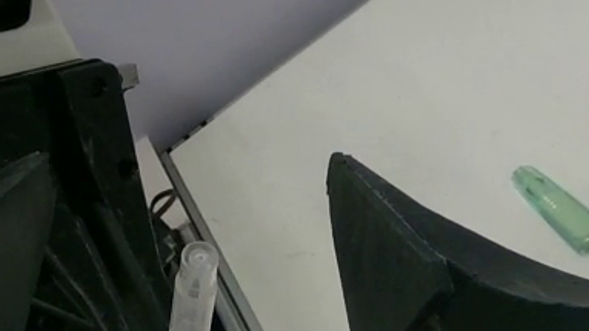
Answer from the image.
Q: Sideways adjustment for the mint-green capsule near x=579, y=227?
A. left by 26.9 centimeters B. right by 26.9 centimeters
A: B
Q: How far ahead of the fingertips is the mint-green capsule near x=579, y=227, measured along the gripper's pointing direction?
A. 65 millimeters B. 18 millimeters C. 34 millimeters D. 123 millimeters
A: D
